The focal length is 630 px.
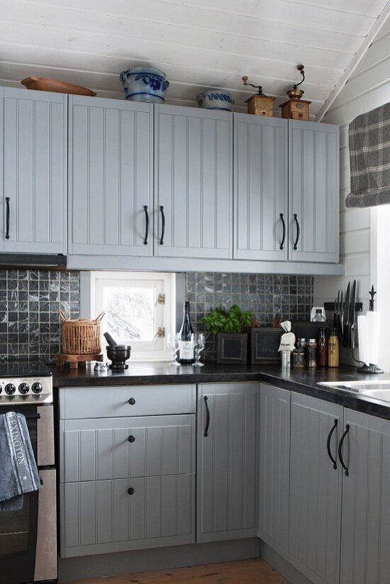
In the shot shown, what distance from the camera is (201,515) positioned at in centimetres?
308

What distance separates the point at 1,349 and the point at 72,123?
4.07ft

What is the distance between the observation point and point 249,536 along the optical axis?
124 inches

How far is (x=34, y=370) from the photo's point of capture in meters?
2.89

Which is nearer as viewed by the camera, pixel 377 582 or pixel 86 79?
pixel 377 582

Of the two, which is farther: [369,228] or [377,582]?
[369,228]

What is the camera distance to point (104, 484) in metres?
2.95

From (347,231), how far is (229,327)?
877 mm

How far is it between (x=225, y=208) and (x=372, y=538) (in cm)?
181

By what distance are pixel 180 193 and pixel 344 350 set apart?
50.4 inches

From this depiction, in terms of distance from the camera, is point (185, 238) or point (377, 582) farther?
point (185, 238)

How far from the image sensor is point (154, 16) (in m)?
3.05

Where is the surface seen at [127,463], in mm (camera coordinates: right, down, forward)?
(-320, 809, 2971)

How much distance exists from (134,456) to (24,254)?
1.11 metres

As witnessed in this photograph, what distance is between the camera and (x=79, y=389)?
2906 millimetres

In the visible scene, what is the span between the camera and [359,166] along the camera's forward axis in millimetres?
3351

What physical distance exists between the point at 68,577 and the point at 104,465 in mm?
561

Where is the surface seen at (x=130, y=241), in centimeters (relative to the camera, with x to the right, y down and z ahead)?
(-33, -26, 320)

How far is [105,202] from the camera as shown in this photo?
3155 mm

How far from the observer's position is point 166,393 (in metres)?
3.03

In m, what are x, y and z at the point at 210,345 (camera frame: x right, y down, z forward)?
(0.09, 0.31, 3.68)
